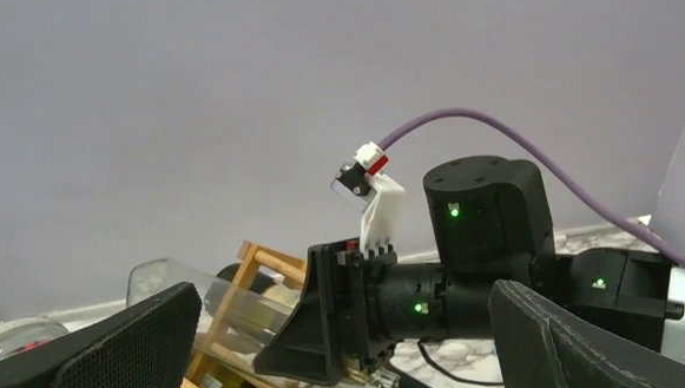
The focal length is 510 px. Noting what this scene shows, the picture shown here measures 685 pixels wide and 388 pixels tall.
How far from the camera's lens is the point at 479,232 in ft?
1.00

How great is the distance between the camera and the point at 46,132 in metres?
0.66

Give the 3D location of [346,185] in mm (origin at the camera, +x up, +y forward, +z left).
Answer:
(6, 395, -3)

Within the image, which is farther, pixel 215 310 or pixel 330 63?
pixel 330 63

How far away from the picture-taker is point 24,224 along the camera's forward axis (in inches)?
28.08

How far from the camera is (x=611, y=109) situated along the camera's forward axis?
2.772 feet

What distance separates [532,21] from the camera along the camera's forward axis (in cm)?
73.0

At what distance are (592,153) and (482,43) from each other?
32.0cm

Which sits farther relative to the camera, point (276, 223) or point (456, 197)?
point (276, 223)

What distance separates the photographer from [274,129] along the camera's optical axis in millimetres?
725

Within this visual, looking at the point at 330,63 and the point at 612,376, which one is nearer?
the point at 612,376

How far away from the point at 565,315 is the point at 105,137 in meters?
0.68

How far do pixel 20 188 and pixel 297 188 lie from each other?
366mm

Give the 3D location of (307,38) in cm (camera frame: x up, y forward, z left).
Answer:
(19.9, 67.2, 4.4)

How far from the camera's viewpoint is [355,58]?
2.296 feet

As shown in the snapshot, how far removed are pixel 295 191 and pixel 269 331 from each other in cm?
33.5

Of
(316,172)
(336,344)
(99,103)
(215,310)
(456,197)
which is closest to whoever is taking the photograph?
(456,197)

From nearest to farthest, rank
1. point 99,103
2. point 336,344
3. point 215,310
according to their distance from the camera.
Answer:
point 336,344 → point 215,310 → point 99,103

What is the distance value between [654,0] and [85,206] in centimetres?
88.2

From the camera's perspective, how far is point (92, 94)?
2.131 feet

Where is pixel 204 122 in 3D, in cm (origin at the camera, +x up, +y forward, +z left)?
(9.5, 69.8, 18.3)

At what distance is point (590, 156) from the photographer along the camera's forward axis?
0.89 m

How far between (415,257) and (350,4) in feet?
1.44
